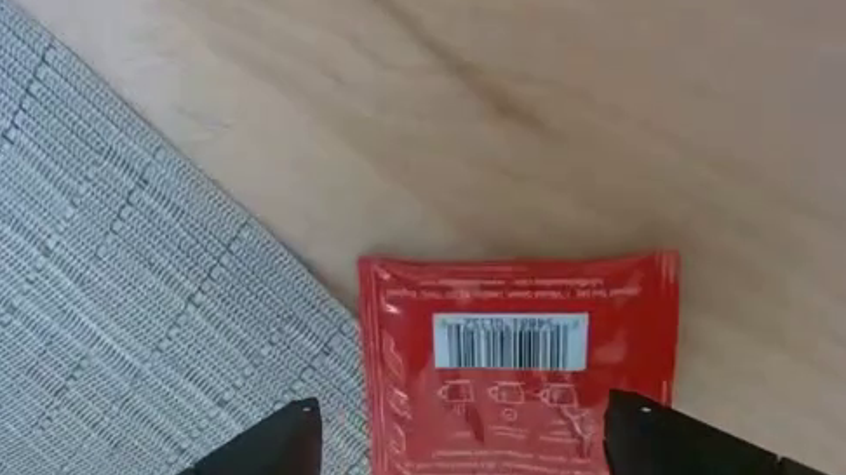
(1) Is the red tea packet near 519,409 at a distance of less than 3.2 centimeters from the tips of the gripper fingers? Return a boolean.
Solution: True
